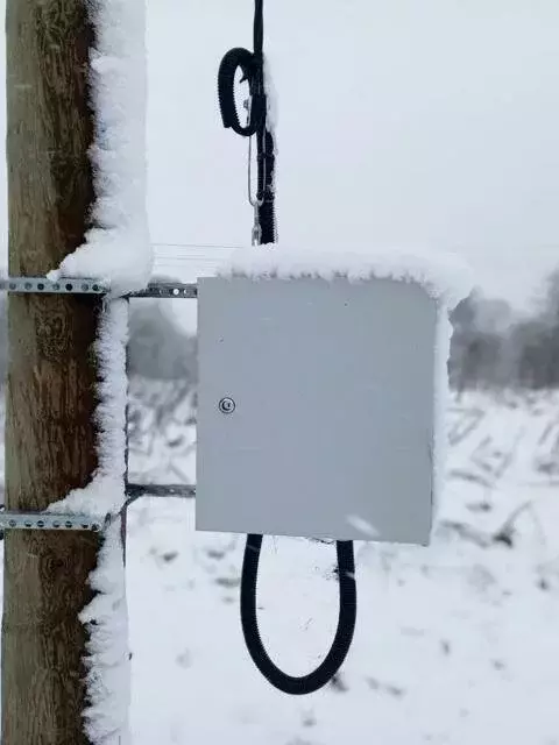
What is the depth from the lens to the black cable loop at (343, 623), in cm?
130.8
